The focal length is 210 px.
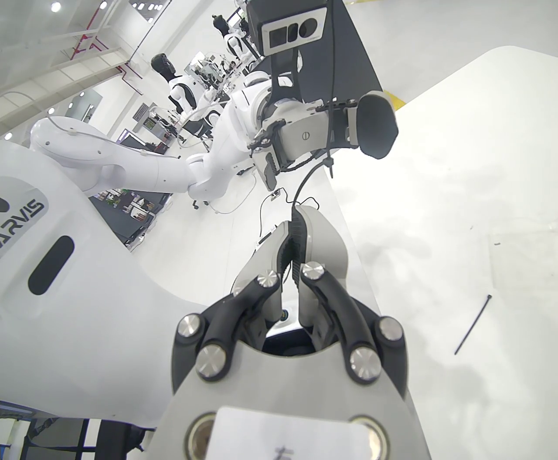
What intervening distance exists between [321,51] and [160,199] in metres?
3.85

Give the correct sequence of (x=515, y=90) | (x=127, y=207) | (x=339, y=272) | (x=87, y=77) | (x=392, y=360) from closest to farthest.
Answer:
(x=392, y=360)
(x=339, y=272)
(x=515, y=90)
(x=127, y=207)
(x=87, y=77)

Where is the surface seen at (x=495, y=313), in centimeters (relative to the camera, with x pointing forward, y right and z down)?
(27.2, 28.2, 12.7)

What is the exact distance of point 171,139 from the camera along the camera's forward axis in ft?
15.59

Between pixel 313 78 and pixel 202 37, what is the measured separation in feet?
15.98

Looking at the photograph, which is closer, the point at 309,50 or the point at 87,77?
the point at 309,50

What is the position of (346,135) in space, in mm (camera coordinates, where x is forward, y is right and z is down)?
(216, 62, -88)

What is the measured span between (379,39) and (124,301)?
363.1 centimetres

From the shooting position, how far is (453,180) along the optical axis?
40.8cm

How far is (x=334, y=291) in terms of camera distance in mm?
78

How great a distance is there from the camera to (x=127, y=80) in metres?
4.88

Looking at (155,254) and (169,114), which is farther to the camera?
(169,114)

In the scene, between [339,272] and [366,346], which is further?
[339,272]

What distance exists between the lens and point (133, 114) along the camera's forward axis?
4.93m

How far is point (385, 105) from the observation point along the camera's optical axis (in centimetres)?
18.6

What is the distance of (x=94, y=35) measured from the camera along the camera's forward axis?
426.0 cm

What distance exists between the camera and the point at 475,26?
1590 millimetres

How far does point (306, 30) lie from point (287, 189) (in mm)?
1789

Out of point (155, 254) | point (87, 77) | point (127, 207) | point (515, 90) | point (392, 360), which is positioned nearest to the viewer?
point (392, 360)

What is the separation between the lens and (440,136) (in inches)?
18.91

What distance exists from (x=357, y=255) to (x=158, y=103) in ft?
21.27

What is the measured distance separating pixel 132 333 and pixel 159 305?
6.3 cm

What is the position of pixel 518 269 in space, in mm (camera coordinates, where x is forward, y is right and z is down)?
(280, 325, 69)
